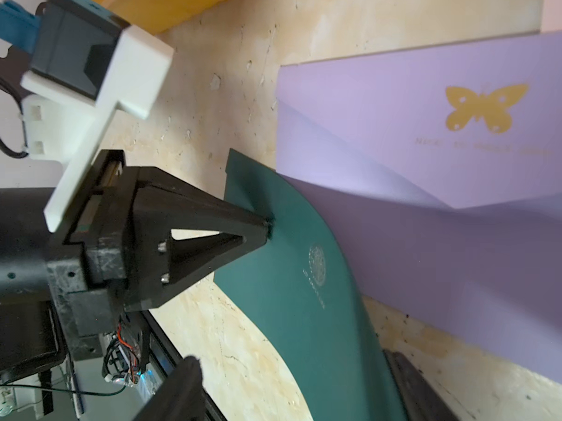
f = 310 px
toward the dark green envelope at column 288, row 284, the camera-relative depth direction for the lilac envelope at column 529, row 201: farther
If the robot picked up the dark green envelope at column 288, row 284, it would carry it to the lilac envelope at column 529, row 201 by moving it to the right in the frame.
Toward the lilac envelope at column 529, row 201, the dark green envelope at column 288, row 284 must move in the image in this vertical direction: up.
